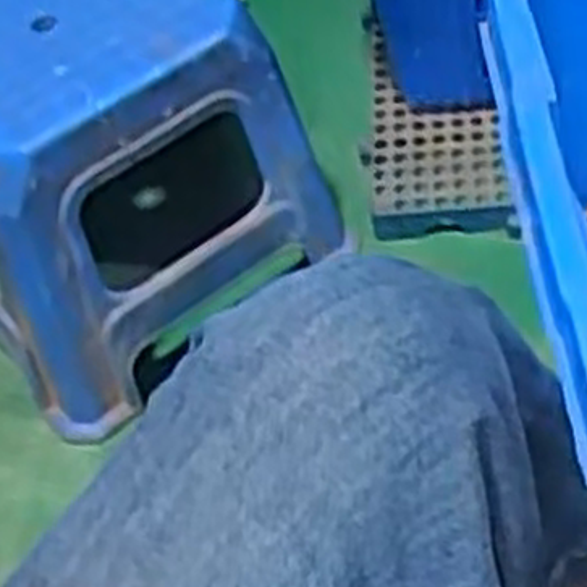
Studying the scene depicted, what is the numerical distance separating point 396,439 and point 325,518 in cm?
3.2

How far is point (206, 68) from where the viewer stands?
917 mm

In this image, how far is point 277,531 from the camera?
0.39 metres

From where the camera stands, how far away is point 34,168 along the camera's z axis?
883 mm

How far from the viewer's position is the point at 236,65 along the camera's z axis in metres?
0.93

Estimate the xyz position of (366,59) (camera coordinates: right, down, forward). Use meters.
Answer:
(0.074, -0.237, 1.327)

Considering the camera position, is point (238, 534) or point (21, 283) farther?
point (21, 283)

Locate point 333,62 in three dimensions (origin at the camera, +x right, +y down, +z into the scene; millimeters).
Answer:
(42, -234, 1333)

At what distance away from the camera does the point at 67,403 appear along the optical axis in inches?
40.57

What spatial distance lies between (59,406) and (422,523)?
672 millimetres

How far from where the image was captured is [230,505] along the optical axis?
0.40 metres

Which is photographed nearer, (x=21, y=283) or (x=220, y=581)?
(x=220, y=581)

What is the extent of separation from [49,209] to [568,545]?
44.1 centimetres

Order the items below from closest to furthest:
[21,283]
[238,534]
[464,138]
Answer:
[238,534]
[21,283]
[464,138]

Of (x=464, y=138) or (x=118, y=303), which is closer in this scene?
(x=118, y=303)

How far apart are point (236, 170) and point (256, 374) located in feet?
2.55

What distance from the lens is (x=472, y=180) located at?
1122 mm

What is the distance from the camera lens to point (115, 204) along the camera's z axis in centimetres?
120.9

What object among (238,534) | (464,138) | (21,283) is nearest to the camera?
(238,534)

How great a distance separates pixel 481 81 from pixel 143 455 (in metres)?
0.76

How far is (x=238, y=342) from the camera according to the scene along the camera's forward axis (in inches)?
16.02

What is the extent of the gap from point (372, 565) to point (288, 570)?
27mm

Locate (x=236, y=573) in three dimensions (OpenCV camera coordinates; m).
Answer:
(-0.017, 0.084, 0.394)
